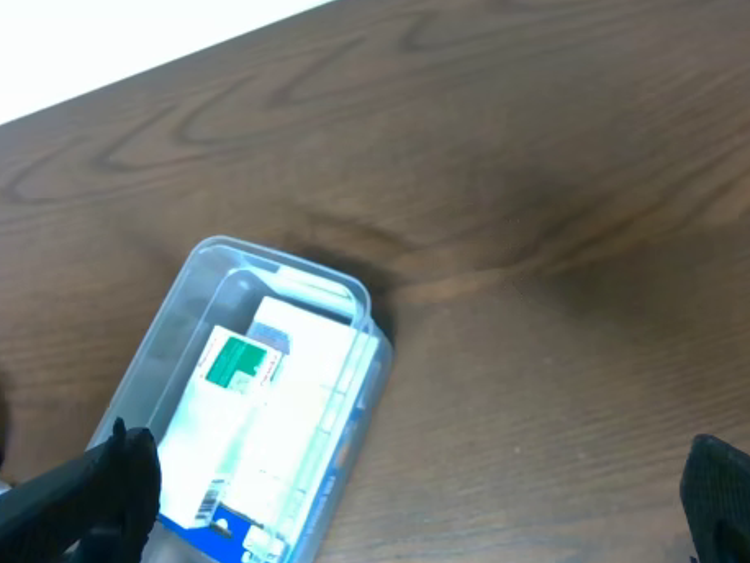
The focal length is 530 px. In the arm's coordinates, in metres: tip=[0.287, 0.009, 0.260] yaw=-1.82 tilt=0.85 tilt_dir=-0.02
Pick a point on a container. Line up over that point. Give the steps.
Container: at (239, 277)
Going straight down, the gripper lands at: (526, 495)
Offset right in the image ≈ -0.203 m
Offset up in the image ≈ 0.155 m
Image right, in the arm's axes = (cos(yaw), sin(yaw)) = (cos(-1.82), sin(-1.82)) = (-0.247, -0.969)
Image up, in the arm's axes = (-sin(yaw), cos(yaw)) = (0.969, -0.247)
Move = offset right × image right + offset up × image up = -0.203 × (-0.247, -0.969) + 0.155 × (0.969, -0.247) = (0.200, 0.158) m
Target = tip + move = (0.287, 0.009) + (0.200, 0.158) = (0.487, 0.167) m
Distance to move = √(0.200² + 0.158²) = 0.255 m
Lined up to begin with (within 0.02 m)? 0.255 ≥ 0.02, so no
